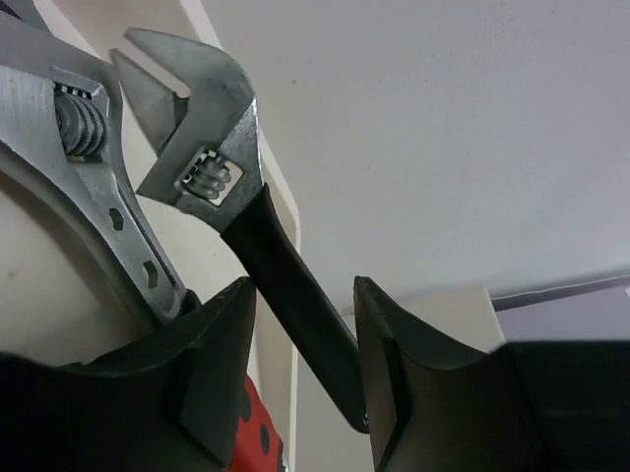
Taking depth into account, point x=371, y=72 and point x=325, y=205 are 15.8 centimetres apart.
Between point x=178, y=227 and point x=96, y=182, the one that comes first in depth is point x=96, y=182.
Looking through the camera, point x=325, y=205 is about 38.0 centimetres away.
